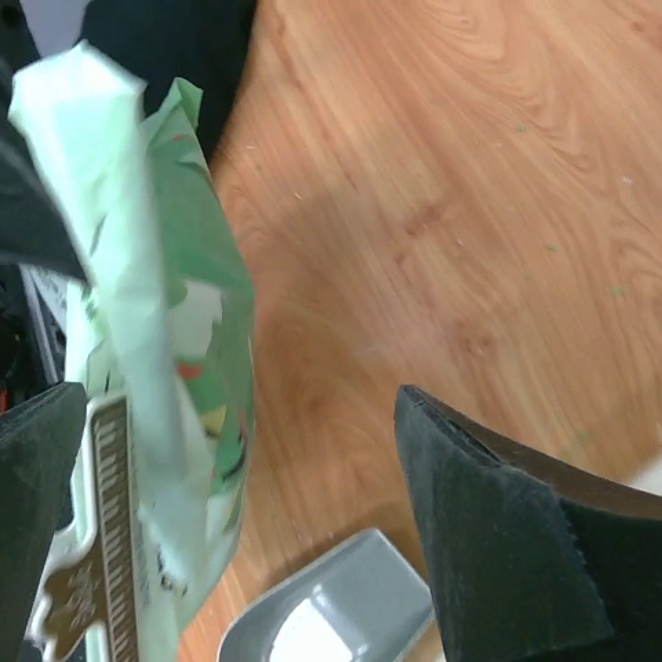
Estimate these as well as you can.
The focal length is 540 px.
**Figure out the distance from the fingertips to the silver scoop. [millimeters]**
around 236 mm

